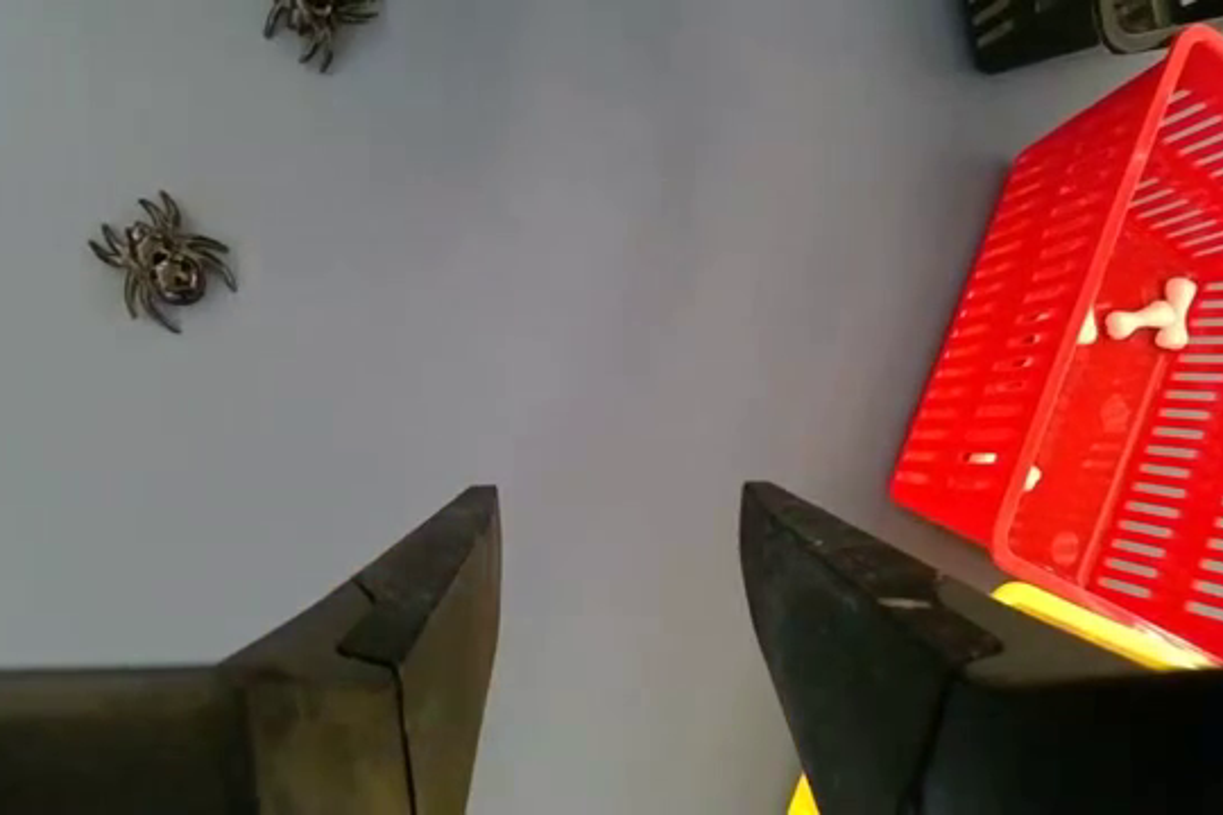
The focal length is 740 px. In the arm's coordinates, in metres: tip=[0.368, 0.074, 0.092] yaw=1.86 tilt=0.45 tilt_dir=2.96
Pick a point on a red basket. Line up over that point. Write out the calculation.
Red basket: at (1156, 234)
Spot straight below the gripper: (512, 486)
Error right in the picture ≈ 0.226 m
Error up in the picture ≈ 0.085 m
Picture right, in the arm's axes = (cos(yaw), sin(yaw)) = (cos(1.86), sin(1.86)) = (-0.285, 0.958)
Picture up, in the arm's axes = (-sin(yaw), cos(yaw)) = (-0.958, -0.285)
Move = error right × picture right + error up × picture up = 0.226 × (-0.285, 0.958) + 0.085 × (-0.958, -0.285) = (-0.146, 0.192) m
Target = tip + move = (0.368, 0.074) + (-0.146, 0.192) = (0.222, 0.266) m
Length of the move = √((-0.146)² + 0.192²) = 0.241 m
Lined up already (within 0.02 m)? 0.241 ≥ 0.02, so no
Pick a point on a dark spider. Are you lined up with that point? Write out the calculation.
Dark spider: at (166, 256)
Spot straight below the gripper: (512, 486)
Error right in the picture ≈ -0.088 m
Error up in the picture ≈ 0.059 m
Picture right, in the arm's axes = (cos(yaw), sin(yaw)) = (cos(1.86), sin(1.86)) = (-0.285, 0.958)
Picture up, in the arm's axes = (-sin(yaw), cos(yaw)) = (-0.958, -0.285)
Move = error right × picture right + error up × picture up = -0.088 × (-0.285, 0.958) + 0.059 × (-0.958, -0.285) = (-0.031, -0.101) m
Target = tip + move = (0.368, 0.074) + (-0.031, -0.101) = (0.337, -0.027) m
Length of the move = √((-0.031)² + (-0.101)²) = 0.106 m
Lined up (within 0.02 m)? 0.106 ≥ 0.02, so no
